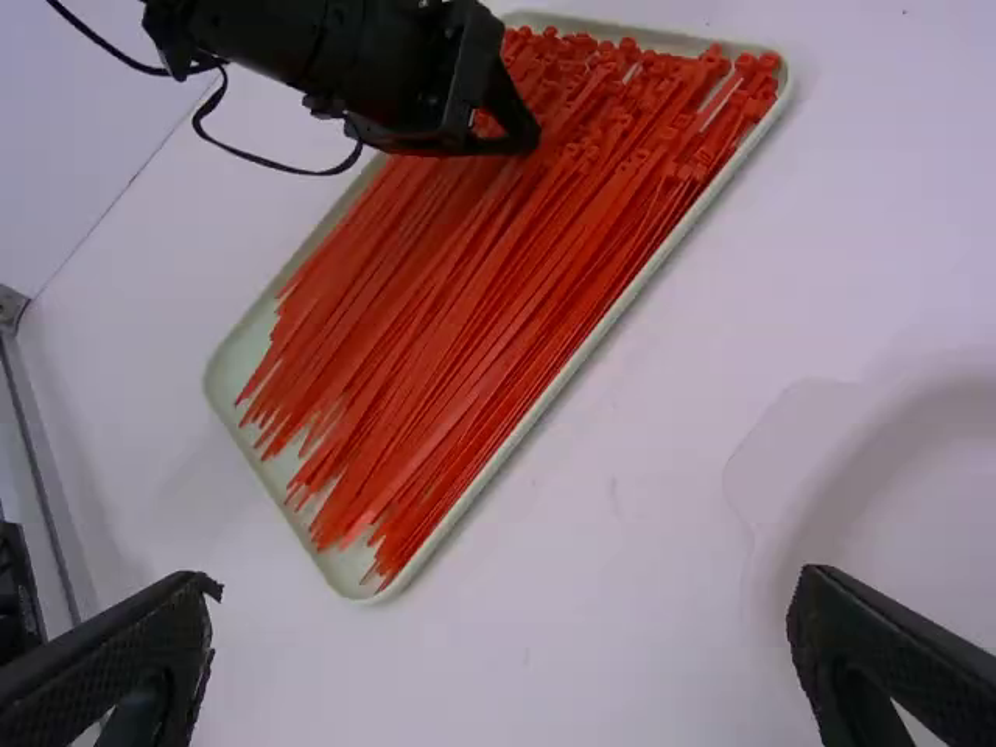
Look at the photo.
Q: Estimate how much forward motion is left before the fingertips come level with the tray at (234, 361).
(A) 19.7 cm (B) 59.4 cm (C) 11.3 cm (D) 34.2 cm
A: D
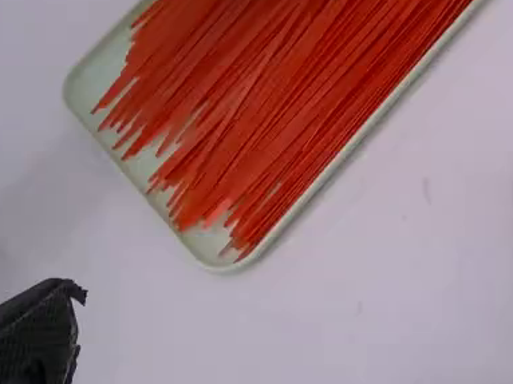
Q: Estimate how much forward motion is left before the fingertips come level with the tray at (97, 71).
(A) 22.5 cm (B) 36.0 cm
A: B
